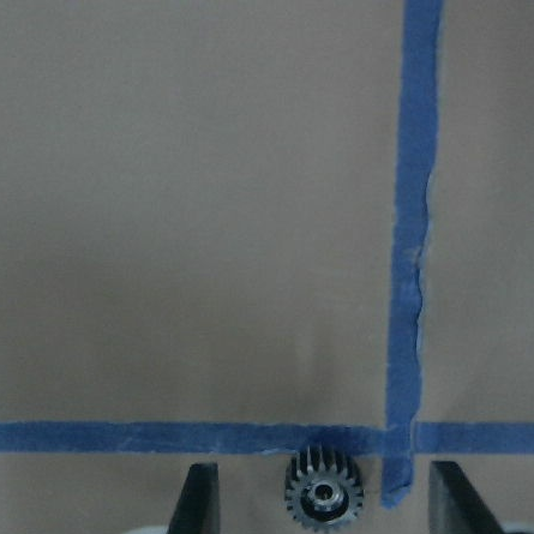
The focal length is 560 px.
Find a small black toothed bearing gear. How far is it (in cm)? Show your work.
Pixel: (322, 491)
Edges: (324, 447), (324, 532)
Size in the image = 532 - 447 = 85 px
True size ~ 2.4 cm
Distance from the camera = focal length * true size / size in the image = 560 * 2.4 / 85 = 15.8 cm
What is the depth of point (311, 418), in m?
0.159
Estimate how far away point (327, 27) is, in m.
0.135
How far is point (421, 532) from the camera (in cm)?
16.7
